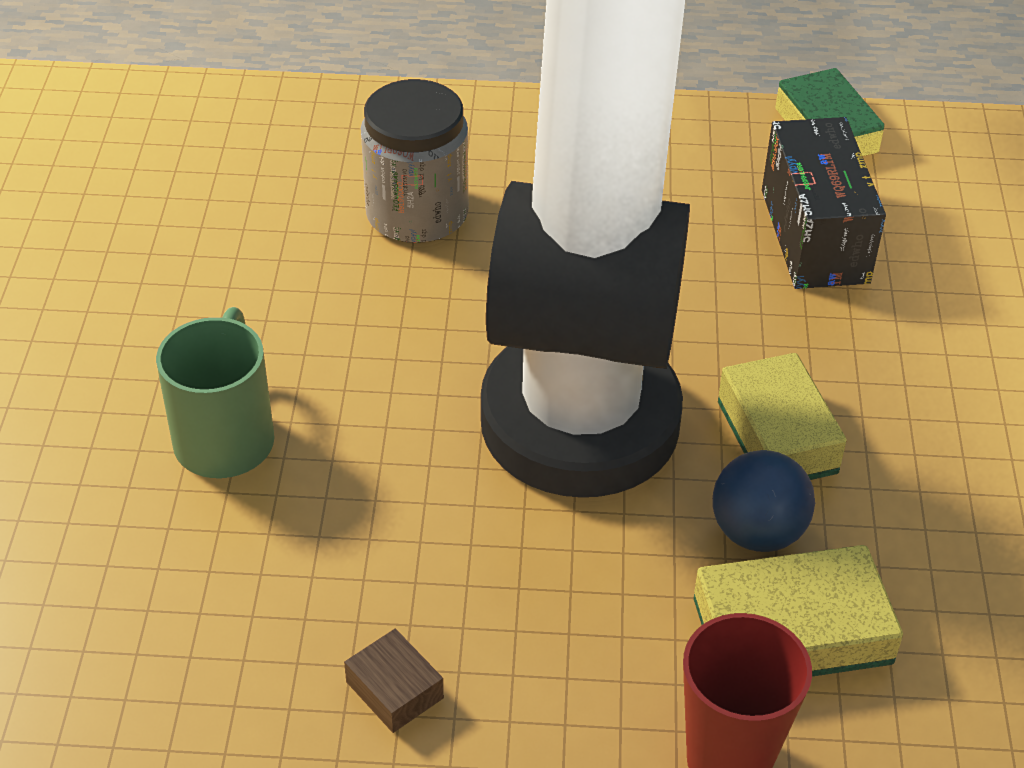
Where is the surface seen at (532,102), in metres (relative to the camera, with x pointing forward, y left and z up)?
(1.476, -0.018, 0.242)

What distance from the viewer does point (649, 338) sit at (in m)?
1.069

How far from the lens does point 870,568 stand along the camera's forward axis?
1090 millimetres

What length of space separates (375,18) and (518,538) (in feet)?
5.299

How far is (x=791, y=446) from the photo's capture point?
3.793ft

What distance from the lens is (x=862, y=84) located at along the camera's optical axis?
250.5 cm

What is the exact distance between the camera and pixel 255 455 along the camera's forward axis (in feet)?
3.862

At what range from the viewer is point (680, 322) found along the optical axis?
1.290 m

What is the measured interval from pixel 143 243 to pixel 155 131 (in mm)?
142

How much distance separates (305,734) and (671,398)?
13.54 inches

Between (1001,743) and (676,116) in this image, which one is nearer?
(1001,743)

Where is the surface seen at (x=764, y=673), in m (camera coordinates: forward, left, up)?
(1.003, -0.147, -0.169)

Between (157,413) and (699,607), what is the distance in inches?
16.11

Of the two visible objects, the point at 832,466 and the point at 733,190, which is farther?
the point at 733,190

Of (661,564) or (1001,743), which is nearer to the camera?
(1001,743)

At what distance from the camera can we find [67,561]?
3.694 ft

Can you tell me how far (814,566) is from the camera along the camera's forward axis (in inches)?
42.95
